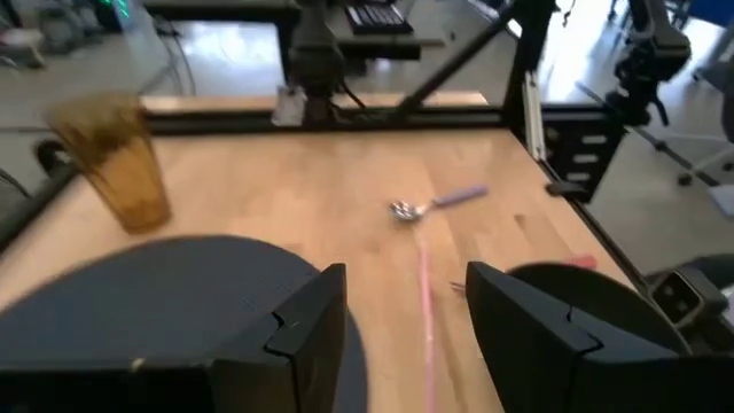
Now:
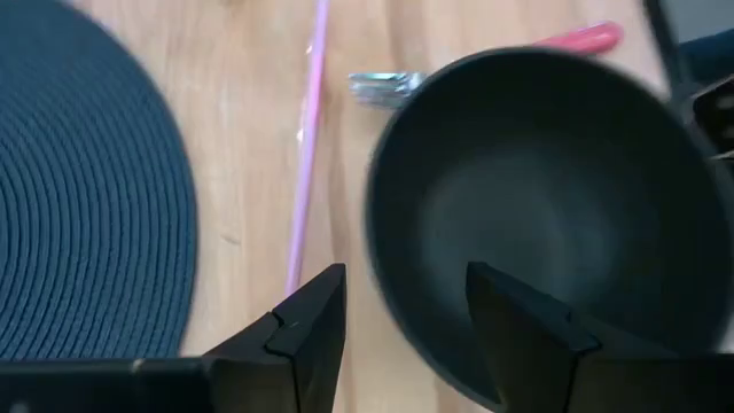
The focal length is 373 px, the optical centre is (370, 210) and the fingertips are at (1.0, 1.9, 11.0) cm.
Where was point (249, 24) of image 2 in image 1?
[384, 262]
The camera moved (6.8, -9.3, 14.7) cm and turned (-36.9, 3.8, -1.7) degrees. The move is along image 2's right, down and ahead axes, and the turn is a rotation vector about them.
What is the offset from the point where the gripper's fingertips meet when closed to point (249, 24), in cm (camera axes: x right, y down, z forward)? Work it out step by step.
In image 1: (384, 262)
Lens distortion: small
With the camera's turn undone = (384, 262) rotated by (36.9, -3.8, 1.7) degrees = (361, 4)
Parallax in x = 361 − 249 = 112 px
Pixels from centre = 361 − 370 = -9 px
Depth = (focal length × move right − pixels from centre × move ahead) ÷ parallax = (373 × 6.8 − (-9) × 14.7) ÷ 112 = (2536.4 − (-132.3)) ÷ 112 = 2668.7 ÷ 112 = 23.8 cm
Right of the camera ≈ -7.8 cm
Down from the camera ≈ -12.0 cm
From the fingertips = (right, down, depth) − fingertips = (-7.8, -12.0, 23.8) − (1.0, 1.9, 11.0) = (-8.8, -13.9, 12.8) cm
Between the fingers? no
